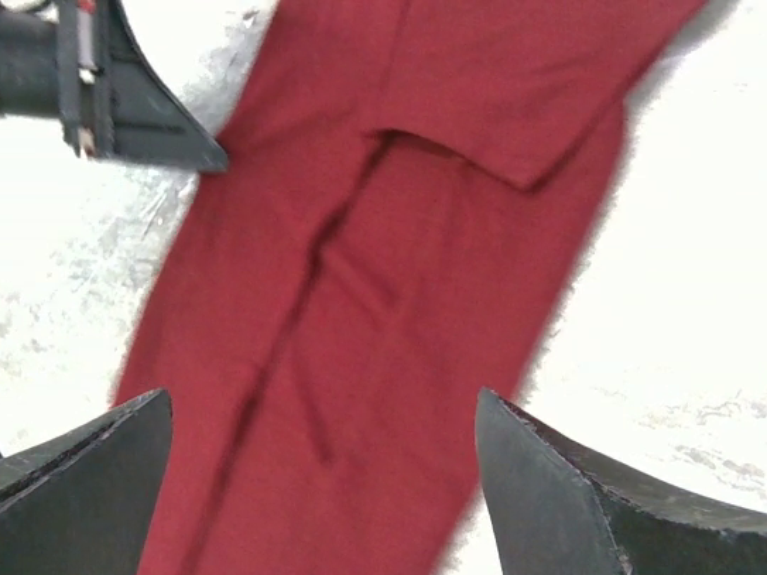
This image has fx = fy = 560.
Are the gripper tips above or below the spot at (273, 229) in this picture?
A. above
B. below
B
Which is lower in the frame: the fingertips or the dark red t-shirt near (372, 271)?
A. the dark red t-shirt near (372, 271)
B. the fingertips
B
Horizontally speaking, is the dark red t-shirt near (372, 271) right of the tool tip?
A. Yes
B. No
A
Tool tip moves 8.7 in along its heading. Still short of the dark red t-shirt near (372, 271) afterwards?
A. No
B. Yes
A
